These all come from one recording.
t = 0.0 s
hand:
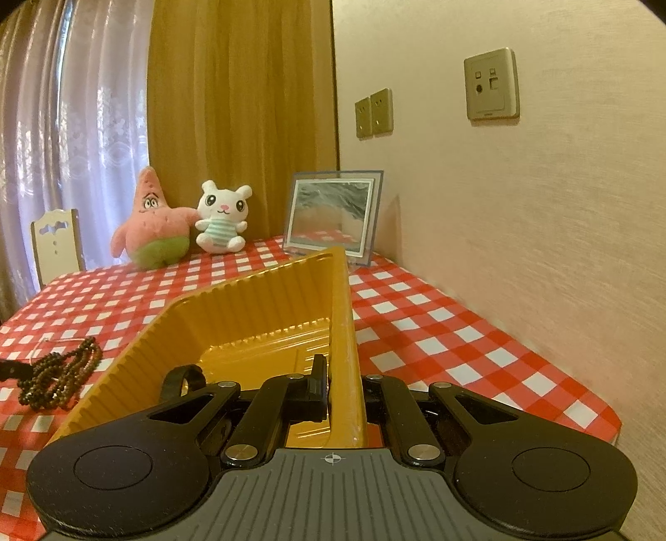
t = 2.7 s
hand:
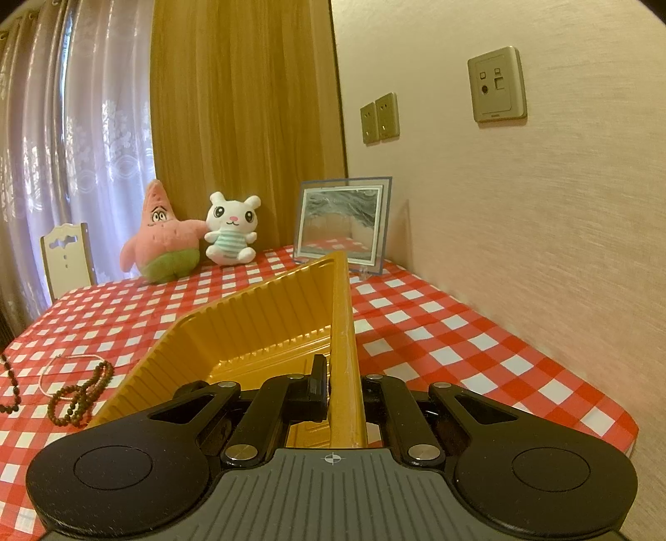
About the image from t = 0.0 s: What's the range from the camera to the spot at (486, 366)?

Maybe 10.6 in.

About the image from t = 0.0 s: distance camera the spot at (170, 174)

About 26.2 in from the camera.

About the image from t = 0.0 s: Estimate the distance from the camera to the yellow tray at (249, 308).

Looks like 11.6 in.

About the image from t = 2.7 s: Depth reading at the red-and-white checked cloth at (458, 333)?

13.4 in or so.

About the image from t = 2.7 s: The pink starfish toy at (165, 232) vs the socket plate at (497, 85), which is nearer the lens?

It looks like the socket plate is nearer.

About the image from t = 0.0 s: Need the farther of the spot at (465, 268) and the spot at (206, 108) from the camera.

My answer is the spot at (206, 108).

